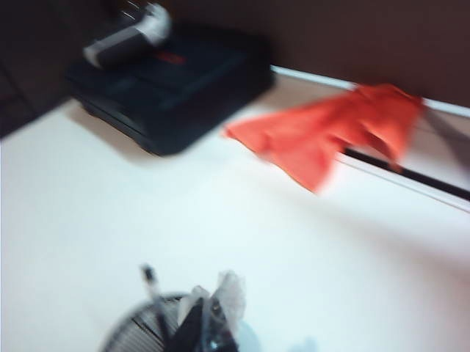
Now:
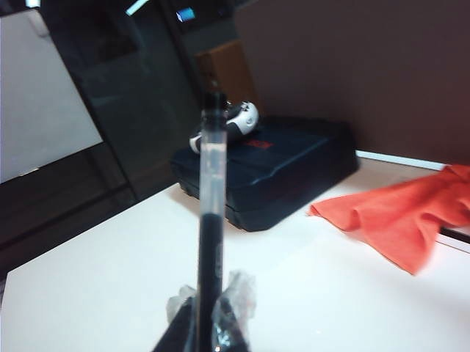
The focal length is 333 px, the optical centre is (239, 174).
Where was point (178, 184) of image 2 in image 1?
[78, 101]
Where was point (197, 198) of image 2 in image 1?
[101, 119]
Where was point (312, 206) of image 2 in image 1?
[226, 128]
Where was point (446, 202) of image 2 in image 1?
[350, 123]
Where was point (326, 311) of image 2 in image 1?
[237, 234]
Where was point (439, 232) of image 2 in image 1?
[341, 152]
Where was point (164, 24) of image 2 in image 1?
out of view
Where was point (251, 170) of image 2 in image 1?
[160, 89]
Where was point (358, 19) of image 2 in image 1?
out of view
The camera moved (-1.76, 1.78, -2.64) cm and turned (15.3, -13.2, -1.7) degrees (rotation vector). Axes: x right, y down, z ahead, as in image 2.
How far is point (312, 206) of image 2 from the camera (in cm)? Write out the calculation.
Same point in image 1: (226, 128)
Lens distortion: small
Corrected for the turn = (226, 128) rotated by (-15.3, 13.2, 1.7) degrees = (304, 219)
Shift in y = 219 - 206 = 13 px
Pixels from centre = 219 - 174 = 45 px
Depth = (focal length * move down - pixels from centre * move ahead) / shift = (333 * 1.78 - 45 * (-2.64)) / 13 = (592.74 - (-118.8)) / 13 = 711.54 / 13 = 54.7 cm
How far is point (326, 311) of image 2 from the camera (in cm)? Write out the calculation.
Same point in image 1: (237, 234)
Lens distortion: small
Corrected for the turn = (237, 234) rotated by (-15.3, 13.2, 1.7) degrees = (315, 338)
Shift in y = 338 - 311 = 27 px
Pixels from centre = 338 - 174 = 164 px
Depth = (focal length * move down - pixels from centre * move ahead) / shift = (333 * 1.78 - 164 * (-2.64)) / 27 = (592.74 - (-432.96)) / 27 = 1025.7 / 27 = 38.0 cm
